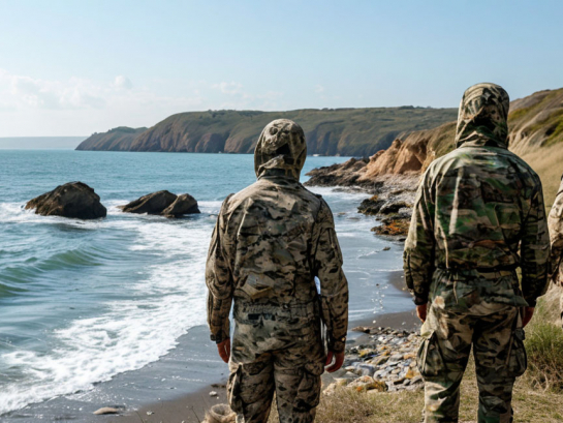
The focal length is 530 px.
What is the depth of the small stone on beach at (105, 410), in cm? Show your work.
Edge pixels: (93, 412), (120, 410)
Real size ≈ 38.1 cm
Apparent size = √((120 − 93)² + (412 − 410)²) = 27 px
Depth = focal length × real size ÷ apparent size = 530 × 38.1 ÷ 27 = 747.9 cm
